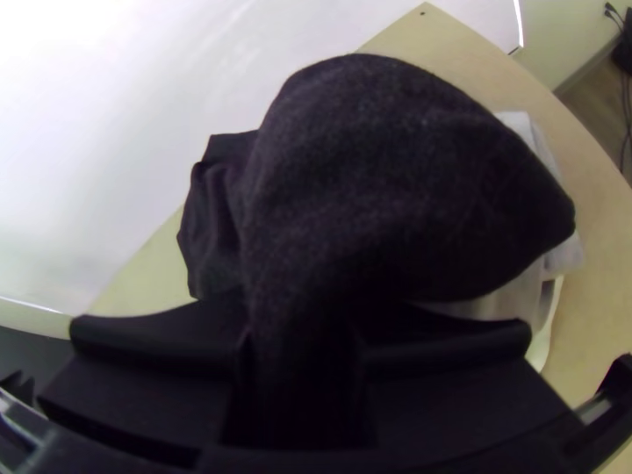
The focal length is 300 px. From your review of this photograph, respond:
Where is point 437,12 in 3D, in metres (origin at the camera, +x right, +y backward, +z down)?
(0.154, -0.269, -0.266)

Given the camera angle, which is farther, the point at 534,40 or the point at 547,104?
the point at 534,40

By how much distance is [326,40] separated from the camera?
416 mm

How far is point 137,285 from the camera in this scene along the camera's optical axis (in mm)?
514

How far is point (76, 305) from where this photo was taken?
90.1cm

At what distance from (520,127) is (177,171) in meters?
0.583

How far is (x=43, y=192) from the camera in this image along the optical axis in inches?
17.50

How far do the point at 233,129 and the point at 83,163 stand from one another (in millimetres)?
310

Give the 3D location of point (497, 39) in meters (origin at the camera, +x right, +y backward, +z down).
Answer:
(0.445, -0.507, -0.450)

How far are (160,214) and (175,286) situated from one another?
28.7 cm

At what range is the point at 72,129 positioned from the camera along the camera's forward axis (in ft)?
1.222

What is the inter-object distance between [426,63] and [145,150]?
19.21 inches

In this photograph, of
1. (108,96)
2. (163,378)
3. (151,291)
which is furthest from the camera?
(151,291)

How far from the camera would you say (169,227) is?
0.482 meters

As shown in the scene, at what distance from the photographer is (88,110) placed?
0.360m

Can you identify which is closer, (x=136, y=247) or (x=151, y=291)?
(x=151, y=291)

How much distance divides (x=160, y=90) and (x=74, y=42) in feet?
0.570

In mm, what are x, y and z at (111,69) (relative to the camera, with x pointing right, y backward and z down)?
(-310, -324, -243)

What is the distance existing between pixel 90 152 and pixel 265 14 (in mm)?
397

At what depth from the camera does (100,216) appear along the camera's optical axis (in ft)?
1.879

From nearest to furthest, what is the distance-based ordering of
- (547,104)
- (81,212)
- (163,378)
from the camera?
(163,378)
(547,104)
(81,212)

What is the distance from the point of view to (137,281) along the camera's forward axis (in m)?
0.518
